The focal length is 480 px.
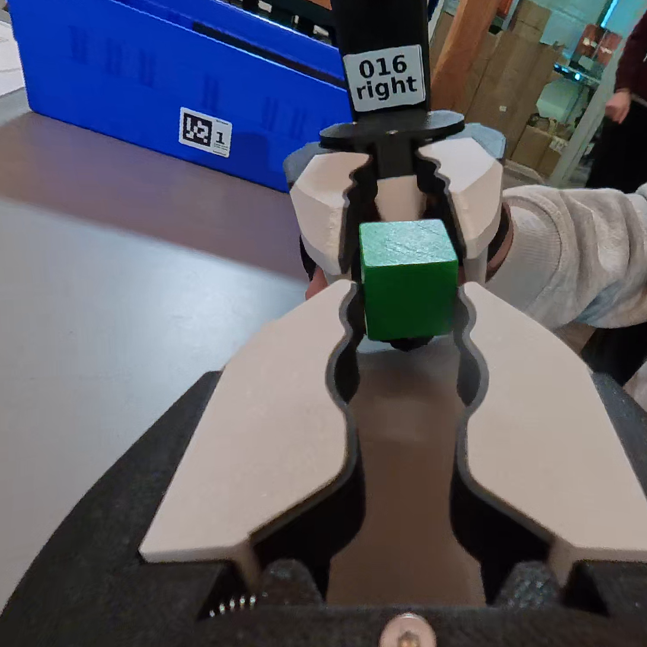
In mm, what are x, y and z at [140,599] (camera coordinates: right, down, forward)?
(-21, 33, 64)

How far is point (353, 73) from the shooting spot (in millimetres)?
241

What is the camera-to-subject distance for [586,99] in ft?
14.70

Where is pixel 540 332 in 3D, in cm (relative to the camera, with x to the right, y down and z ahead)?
(4.8, 0.2, 9.7)

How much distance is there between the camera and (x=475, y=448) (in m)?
0.07

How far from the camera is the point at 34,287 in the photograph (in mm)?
273

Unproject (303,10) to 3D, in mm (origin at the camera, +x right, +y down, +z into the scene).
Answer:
(-35, -992, 1549)

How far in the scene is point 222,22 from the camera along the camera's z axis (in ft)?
1.78

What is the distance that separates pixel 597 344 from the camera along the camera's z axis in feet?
1.47

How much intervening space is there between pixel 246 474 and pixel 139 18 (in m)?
0.40

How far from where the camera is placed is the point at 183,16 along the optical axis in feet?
1.79

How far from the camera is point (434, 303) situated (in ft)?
0.41

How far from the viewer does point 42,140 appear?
0.40 m
